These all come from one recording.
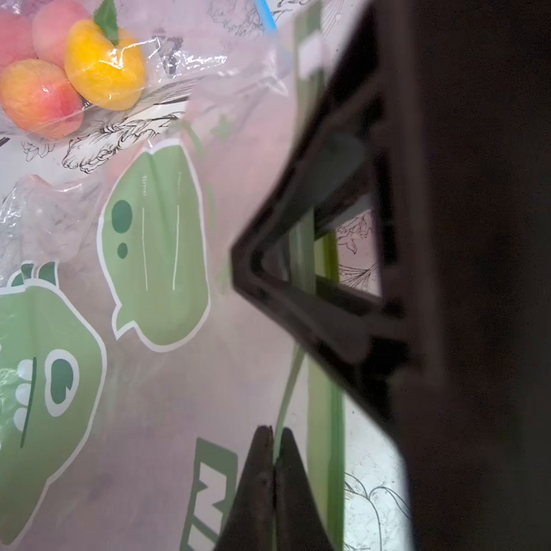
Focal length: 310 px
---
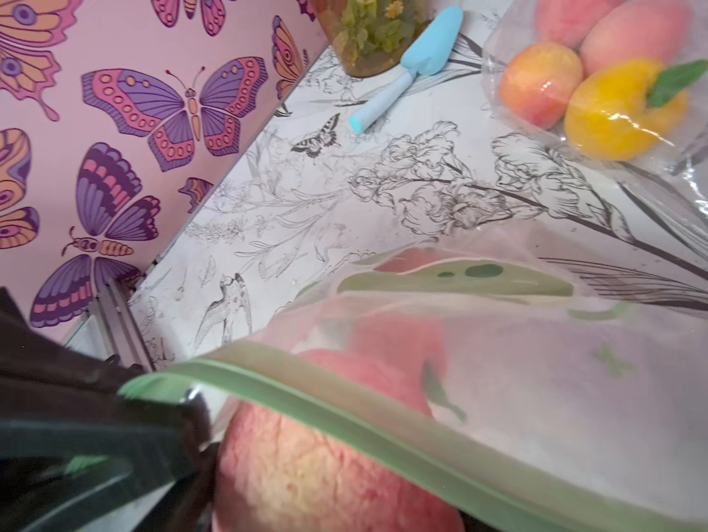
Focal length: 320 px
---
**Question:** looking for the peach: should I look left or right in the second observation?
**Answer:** right

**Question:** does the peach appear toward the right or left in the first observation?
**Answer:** left

